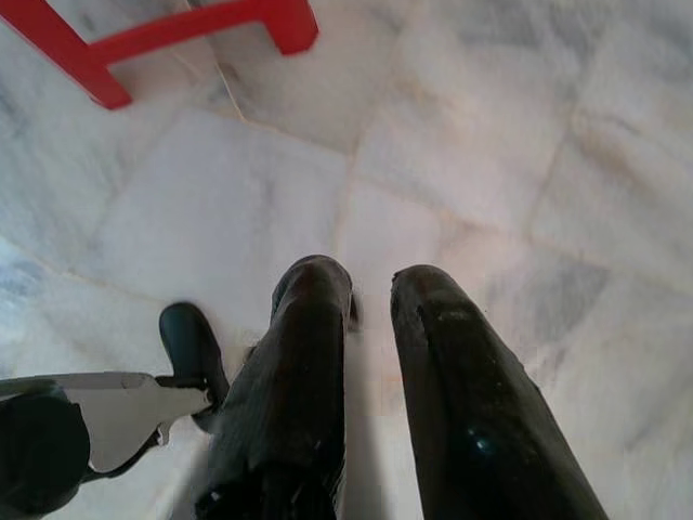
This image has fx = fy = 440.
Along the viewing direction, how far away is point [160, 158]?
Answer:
656 millimeters
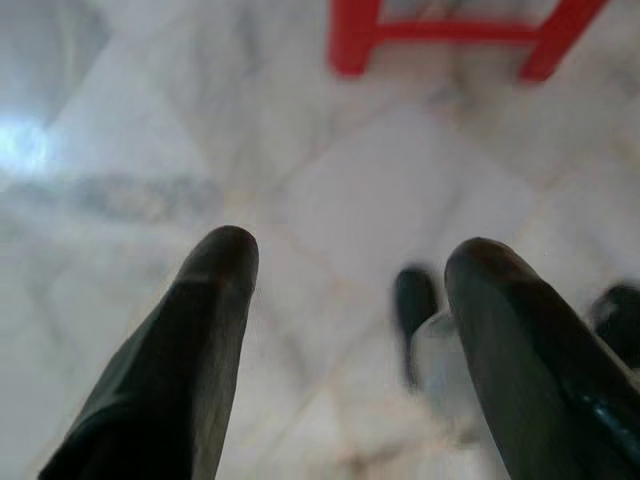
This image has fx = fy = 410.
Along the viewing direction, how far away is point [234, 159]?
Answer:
670 millimeters
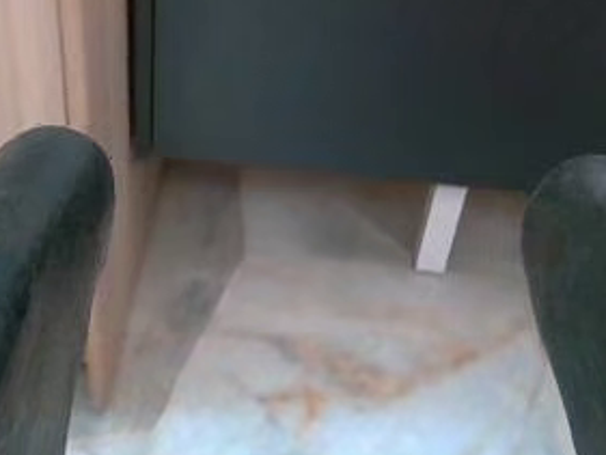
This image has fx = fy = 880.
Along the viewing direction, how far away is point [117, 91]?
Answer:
836 millimeters
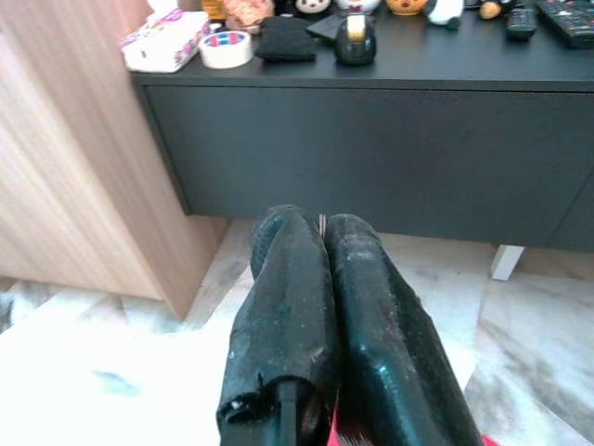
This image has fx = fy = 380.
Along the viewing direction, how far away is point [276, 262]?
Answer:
67 millimeters
